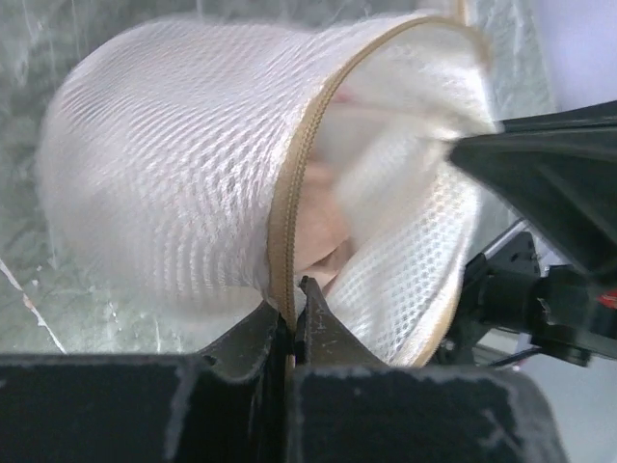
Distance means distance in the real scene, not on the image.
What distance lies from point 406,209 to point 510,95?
377 mm

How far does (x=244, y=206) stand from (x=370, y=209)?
0.290ft

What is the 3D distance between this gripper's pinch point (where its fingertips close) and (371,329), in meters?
0.049

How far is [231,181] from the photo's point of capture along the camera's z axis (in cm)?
12.6

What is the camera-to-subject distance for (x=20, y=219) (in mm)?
250

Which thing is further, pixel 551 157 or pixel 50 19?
pixel 50 19

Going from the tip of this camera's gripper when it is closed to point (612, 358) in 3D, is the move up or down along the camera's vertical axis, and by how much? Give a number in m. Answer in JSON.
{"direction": "down", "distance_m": 0.087}

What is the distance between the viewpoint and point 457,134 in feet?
0.606

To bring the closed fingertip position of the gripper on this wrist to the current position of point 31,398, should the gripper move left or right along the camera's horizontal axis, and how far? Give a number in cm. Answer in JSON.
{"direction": "left", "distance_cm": 1.9}

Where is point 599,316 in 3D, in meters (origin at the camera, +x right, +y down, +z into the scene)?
(0.248, 0.073, 0.346)

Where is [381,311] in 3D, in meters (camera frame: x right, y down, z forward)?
(0.032, 0.035, 0.182)

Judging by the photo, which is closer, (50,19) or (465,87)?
(465,87)

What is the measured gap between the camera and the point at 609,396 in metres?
0.670

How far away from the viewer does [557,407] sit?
0.584 meters

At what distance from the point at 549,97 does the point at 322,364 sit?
58.6cm

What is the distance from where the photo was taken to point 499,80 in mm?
474

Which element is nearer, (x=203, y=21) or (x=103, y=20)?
(x=103, y=20)

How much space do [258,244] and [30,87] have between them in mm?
217

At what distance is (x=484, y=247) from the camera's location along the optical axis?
1.561 feet

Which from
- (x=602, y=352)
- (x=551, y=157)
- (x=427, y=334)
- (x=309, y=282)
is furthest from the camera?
(x=602, y=352)

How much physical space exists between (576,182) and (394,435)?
0.164 m

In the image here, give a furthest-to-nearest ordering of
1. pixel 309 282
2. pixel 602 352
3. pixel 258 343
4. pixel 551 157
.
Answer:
pixel 602 352, pixel 551 157, pixel 309 282, pixel 258 343

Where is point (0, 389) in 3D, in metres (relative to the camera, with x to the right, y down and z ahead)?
(-0.024, 0.012, 0.033)

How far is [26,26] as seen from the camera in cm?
24.6

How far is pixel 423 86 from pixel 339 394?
0.161 m

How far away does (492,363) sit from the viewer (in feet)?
1.548

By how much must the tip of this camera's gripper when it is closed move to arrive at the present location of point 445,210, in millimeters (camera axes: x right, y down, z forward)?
(70, -28, 52)
